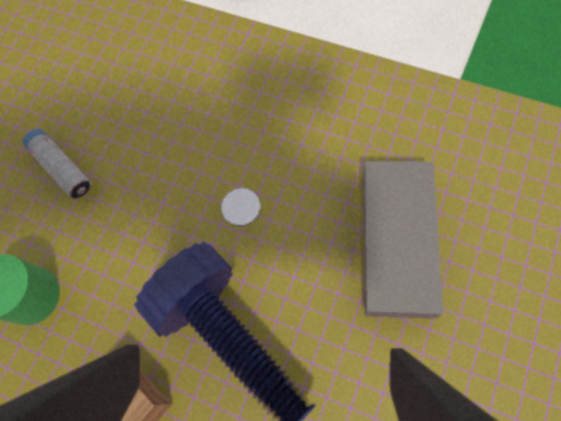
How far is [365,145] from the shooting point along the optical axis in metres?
0.316

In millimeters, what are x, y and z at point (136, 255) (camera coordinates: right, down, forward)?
(-81, 25, 308)

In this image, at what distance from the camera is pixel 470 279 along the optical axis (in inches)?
11.31

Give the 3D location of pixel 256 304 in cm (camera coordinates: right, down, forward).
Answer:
(-1.3, 5.0, 29.4)

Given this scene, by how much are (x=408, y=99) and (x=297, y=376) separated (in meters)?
0.172

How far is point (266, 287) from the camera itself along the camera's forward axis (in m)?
0.296

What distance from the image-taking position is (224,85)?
1.106 ft

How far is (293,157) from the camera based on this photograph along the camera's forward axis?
1.043 ft

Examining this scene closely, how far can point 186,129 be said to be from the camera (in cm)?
33.0

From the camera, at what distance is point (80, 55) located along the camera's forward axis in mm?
354

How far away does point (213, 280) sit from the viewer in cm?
26.7
